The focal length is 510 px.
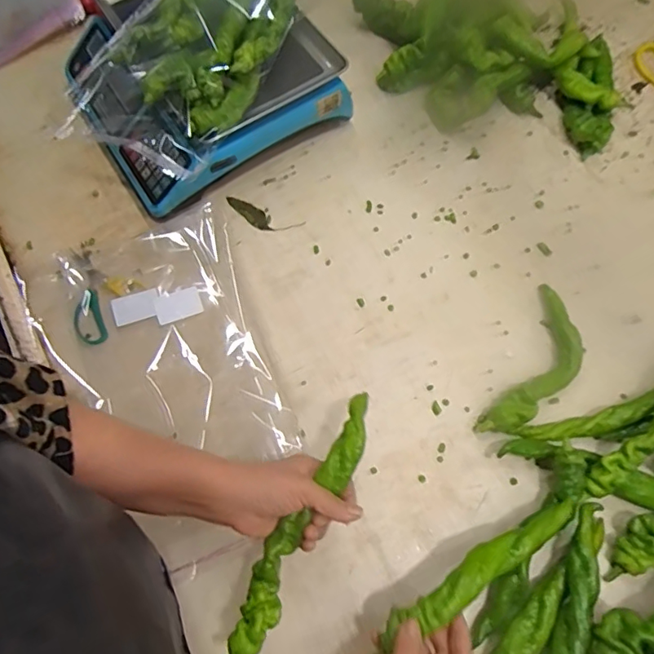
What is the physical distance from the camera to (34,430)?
0.327 meters

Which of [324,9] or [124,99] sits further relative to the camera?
[324,9]

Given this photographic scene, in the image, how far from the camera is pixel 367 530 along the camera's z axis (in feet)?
1.896

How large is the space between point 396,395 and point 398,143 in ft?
1.276

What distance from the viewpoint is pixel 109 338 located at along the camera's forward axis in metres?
0.646

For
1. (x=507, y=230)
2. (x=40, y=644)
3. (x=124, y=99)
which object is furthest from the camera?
(x=507, y=230)

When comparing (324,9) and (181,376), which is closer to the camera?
(181,376)

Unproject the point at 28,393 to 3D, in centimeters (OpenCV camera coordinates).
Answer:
(-22.3, 4.9, 36.8)

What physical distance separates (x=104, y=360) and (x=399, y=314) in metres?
0.387

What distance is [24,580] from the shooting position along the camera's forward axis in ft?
0.775

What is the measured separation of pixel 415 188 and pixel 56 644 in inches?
26.37

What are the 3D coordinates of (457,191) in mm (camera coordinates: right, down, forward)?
(187, -198, 746)

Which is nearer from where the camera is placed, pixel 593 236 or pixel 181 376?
pixel 181 376

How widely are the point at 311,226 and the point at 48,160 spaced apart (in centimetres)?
43.0

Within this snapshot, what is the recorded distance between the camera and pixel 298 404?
0.627m

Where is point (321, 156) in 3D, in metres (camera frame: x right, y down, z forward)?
(-0.009, -0.259, 0.764)

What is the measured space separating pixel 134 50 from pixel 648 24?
83.5 centimetres

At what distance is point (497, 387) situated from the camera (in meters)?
0.643

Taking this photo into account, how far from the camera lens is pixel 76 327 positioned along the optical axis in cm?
64.8

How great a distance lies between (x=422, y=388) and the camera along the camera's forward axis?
64.0cm

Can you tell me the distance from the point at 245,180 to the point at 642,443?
59.9 centimetres

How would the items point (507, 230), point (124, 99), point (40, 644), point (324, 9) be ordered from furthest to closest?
point (324, 9), point (507, 230), point (124, 99), point (40, 644)

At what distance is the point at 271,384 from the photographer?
0.637 m
